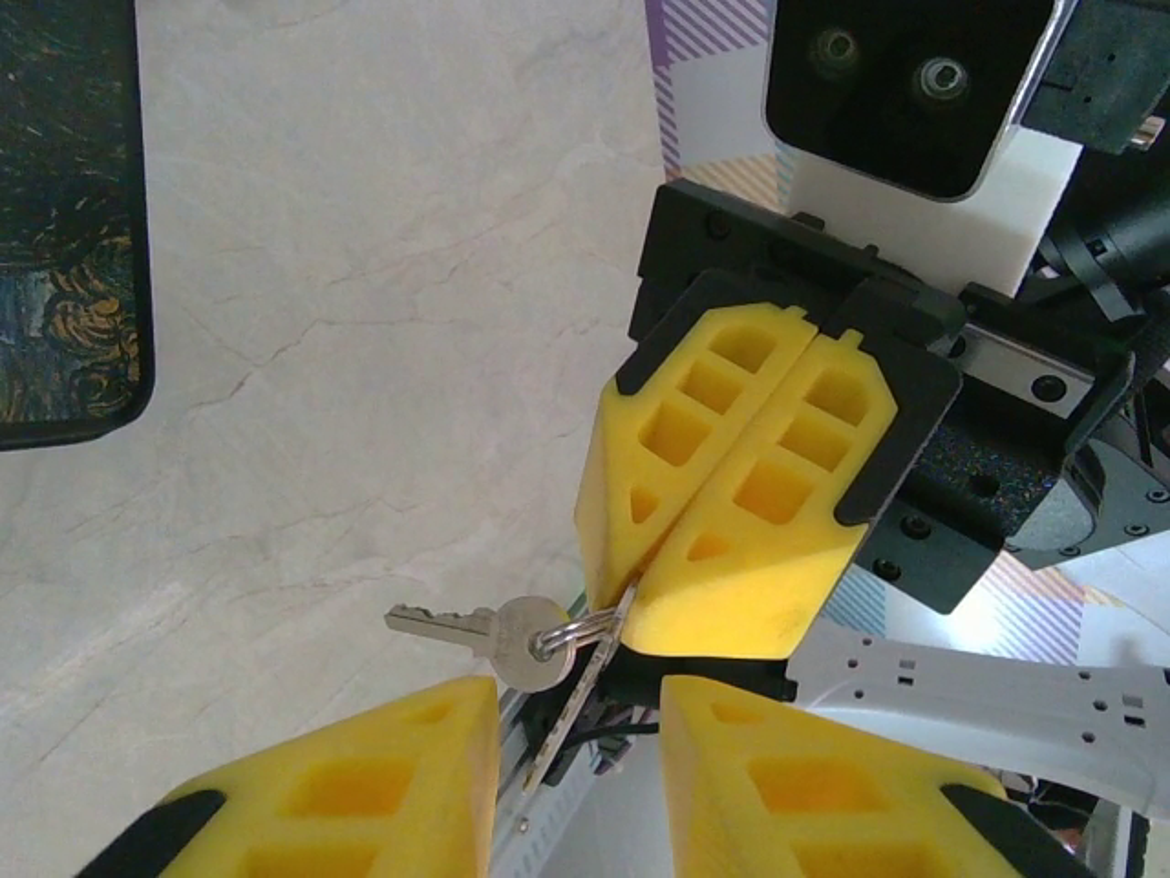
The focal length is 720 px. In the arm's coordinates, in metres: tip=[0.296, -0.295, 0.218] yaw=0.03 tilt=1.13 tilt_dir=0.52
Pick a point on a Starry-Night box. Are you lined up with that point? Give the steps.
Starry-Night box: pixel (74, 220)
Going straight down, the gripper lands: left of the picture
Offset right in the picture ≈ -0.005 m, after correcting for the viewing angle (in raw pixels, the point is right of the landing spot)
Offset up in the picture ≈ 0.078 m
Picture right, in the arm's axes = (cos(yaw), sin(yaw)) = (cos(0.03), sin(0.03)) = (1.000, 0.030)
Picture up, in the arm's axes = (-sin(yaw), cos(yaw)) = (-0.030, 1.000)
Move = offset right × picture right + offset up × picture up = -0.005 × (1.000, 0.030) + 0.078 × (-0.030, 1.000) = (-0.007, 0.078) m
New position = tip + move = (0.296, -0.295) + (-0.007, 0.078) = (0.289, -0.217) m
Distance to move = √((-0.007)² + 0.078²) = 0.078 m
Lined up (within 0.02 m)? 0.078 ≥ 0.02, so no
